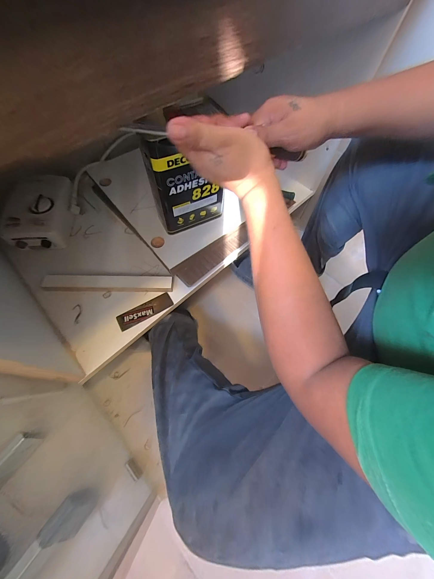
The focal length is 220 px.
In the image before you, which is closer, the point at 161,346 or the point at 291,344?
the point at 291,344

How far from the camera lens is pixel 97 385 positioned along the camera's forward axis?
23.01 inches

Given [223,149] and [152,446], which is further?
[152,446]

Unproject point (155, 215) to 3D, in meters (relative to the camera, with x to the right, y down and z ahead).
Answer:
(-0.168, -0.204, 0.619)

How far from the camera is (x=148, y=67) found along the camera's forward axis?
7.47 inches

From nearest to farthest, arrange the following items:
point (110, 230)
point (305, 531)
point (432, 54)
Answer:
point (305, 531), point (432, 54), point (110, 230)

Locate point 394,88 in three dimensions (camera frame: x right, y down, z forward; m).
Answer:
(0.206, -0.234, 0.262)

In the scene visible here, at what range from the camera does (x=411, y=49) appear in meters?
0.414

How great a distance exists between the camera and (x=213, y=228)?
621 millimetres

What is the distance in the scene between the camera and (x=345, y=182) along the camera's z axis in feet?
1.510

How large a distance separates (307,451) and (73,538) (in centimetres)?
55.8

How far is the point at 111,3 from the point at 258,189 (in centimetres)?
17.1

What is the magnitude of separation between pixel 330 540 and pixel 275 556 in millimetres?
57

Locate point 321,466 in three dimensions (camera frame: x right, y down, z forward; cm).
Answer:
(11.2, 18.8, 23.9)

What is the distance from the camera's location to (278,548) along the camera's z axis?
0.214 metres

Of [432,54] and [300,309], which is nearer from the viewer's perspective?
[300,309]

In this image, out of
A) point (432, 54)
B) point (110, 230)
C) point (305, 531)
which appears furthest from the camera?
point (110, 230)

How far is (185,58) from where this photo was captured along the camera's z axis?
0.205m

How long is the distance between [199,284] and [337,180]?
0.386 metres

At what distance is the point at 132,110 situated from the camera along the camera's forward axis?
8.01 inches

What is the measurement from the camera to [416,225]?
376 millimetres

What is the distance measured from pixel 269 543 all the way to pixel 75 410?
1.732ft

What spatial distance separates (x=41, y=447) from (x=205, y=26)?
797 millimetres
